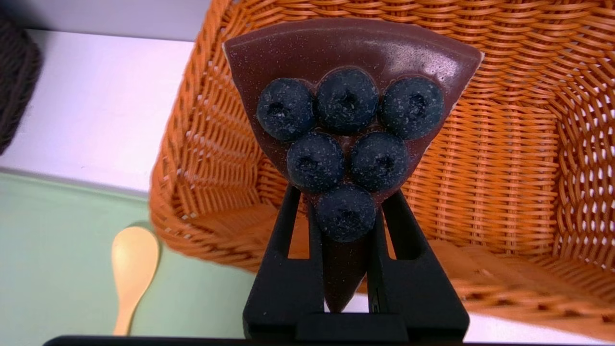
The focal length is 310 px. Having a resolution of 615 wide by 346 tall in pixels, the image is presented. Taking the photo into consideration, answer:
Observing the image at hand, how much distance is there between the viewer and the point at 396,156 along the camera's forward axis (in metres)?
0.078

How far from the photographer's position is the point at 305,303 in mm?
69

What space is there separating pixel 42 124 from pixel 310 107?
36.2 centimetres

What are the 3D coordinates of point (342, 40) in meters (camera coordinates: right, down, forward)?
(0.008, -0.032, 0.075)

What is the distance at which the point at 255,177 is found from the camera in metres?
0.256

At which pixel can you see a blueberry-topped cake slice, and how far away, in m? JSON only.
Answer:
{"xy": [351, 48], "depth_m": 0.075}

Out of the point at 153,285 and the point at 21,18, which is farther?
the point at 21,18

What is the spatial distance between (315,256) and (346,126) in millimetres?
34

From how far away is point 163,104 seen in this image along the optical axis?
0.305 meters

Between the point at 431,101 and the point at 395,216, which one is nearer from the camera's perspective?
the point at 431,101

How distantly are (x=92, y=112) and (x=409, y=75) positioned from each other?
0.341 meters

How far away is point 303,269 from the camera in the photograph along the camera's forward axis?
0.253 ft

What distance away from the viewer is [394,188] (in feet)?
0.275

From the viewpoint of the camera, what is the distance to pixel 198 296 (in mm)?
244

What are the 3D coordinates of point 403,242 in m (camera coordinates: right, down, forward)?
(0.028, 0.020, 0.093)

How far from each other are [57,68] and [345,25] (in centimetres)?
39.2

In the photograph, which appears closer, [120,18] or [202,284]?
[202,284]

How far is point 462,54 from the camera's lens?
75 mm
